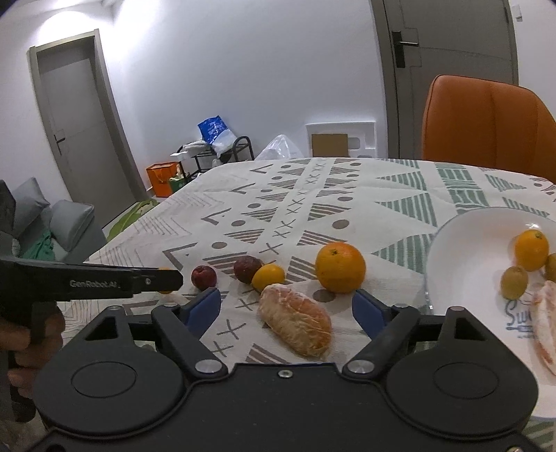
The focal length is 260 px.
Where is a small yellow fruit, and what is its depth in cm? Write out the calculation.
Location: (271, 273)
Edge pixels: (251, 283), (283, 269)
Apparent span = √((283 - 251)² + (283 - 269)²) = 35 px
Actual span ≈ 3.0 cm
Depth = focal length × actual span / apparent span = 260 × 3.0 / 35 = 22.3 cm
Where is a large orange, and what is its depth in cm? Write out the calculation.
Location: (340, 267)
Edge pixels: (315, 267), (365, 267)
Apparent span = 365 - 315 = 50 px
Actual span ≈ 3.9 cm
Depth = focal length × actual span / apparent span = 260 × 3.9 / 50 = 20.3 cm
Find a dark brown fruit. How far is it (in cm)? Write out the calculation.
Location: (246, 266)
Edge pixels: (238, 279), (253, 257)
Apparent span = √((253 - 238)² + (279 - 257)²) = 27 px
Actual span ≈ 2.5 cm
Depth = focal length × actual span / apparent span = 260 × 2.5 / 27 = 24.1 cm
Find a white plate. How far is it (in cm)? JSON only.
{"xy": [472, 250], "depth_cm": 18.4}
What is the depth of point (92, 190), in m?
2.00
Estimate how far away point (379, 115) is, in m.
1.40
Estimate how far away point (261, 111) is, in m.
1.70
